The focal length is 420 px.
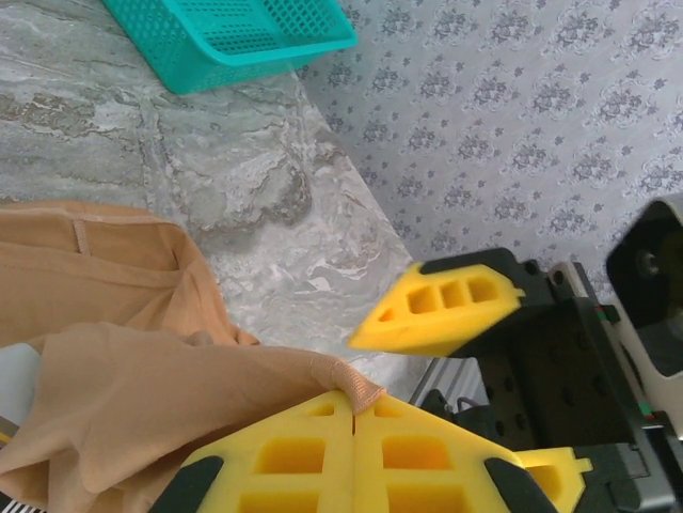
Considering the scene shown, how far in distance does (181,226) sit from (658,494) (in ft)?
1.35

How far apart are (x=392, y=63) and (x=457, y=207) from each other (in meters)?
0.26

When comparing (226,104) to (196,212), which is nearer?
(196,212)

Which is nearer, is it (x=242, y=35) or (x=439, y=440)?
(x=439, y=440)

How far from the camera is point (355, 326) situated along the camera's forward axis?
21.67 inches

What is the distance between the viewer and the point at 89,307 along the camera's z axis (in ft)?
1.08

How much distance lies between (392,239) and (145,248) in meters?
0.41

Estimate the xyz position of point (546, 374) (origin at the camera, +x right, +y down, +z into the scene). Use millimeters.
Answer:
(79, 47, 165)

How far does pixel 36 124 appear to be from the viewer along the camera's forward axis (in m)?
0.36

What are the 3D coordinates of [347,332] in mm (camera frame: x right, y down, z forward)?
(1, 96, 534)

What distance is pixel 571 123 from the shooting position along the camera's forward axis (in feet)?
1.94

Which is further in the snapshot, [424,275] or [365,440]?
[424,275]

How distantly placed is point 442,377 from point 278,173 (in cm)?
38.7

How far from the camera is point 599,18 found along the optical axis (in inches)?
20.91

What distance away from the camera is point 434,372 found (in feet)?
2.07

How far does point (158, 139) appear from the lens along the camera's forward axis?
44.6cm

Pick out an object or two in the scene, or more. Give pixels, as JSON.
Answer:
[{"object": "inside-out t-shirt", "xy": [117, 363]}]

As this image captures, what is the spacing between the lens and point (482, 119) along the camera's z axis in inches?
25.39
